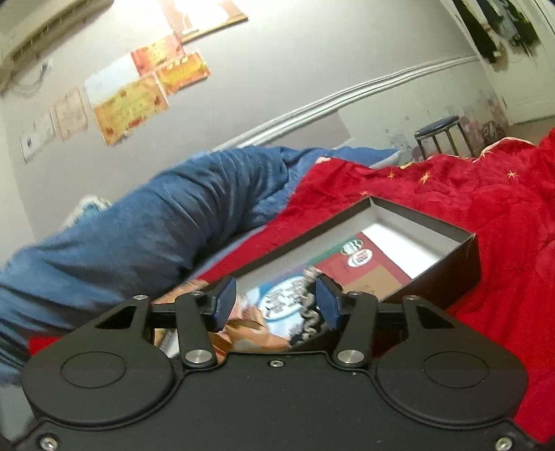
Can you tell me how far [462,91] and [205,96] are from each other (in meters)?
2.140

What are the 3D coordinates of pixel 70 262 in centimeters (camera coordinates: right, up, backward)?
(-52.4, -11.4, -49.7)

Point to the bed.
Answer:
(502, 215)

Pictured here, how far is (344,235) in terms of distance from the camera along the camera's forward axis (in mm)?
363

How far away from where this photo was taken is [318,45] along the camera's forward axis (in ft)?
4.436

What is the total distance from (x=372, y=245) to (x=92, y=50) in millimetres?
1813

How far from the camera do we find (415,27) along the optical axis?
153.9cm

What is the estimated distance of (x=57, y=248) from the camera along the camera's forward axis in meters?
0.508

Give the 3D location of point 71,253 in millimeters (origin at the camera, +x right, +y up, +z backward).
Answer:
(-529, -92, -511)

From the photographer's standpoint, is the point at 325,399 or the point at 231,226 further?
the point at 231,226

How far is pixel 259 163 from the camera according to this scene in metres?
0.886

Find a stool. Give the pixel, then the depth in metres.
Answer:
(436, 130), 1.157 metres

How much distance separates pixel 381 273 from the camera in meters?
0.245

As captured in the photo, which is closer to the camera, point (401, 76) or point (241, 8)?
point (241, 8)

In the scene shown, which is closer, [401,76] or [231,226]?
[231,226]

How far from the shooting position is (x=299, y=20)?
1.319 m

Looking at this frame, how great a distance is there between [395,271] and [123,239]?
1.991ft

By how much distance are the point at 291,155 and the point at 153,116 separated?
78.9 centimetres

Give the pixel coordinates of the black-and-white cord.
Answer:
(309,316)

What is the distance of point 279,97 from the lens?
1.314 meters

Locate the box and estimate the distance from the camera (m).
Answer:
(447, 273), 0.151 m
